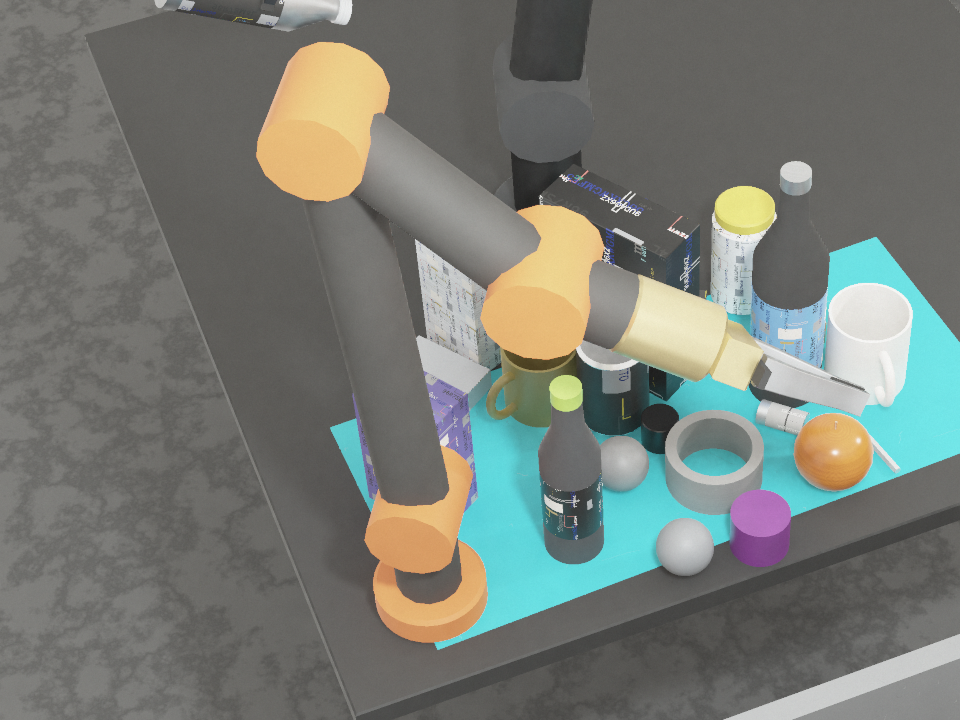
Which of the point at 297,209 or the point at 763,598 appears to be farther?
the point at 763,598

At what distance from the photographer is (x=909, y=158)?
8.201ft

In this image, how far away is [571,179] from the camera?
7.214ft

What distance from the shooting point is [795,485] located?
2.185 meters

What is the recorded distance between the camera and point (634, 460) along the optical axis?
2157 millimetres

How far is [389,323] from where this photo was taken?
1797mm

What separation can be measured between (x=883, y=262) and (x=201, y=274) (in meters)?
0.765

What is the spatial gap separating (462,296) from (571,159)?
227 millimetres

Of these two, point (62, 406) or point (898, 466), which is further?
point (62, 406)

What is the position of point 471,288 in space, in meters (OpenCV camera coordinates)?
(-0.009, -0.073, 2.210)

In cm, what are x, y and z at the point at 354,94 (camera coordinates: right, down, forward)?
(-9.6, -20.2, 164.3)

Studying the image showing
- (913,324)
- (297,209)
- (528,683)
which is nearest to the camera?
(913,324)

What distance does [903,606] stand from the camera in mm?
2837

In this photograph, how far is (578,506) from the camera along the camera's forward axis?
6.788ft

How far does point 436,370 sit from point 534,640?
34.7cm

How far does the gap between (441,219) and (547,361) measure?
0.646 m

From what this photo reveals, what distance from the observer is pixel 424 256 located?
2248 mm

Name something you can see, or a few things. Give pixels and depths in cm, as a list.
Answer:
- ball (623,463): 215.4 cm
- cylinder (760,528): 209.1 cm
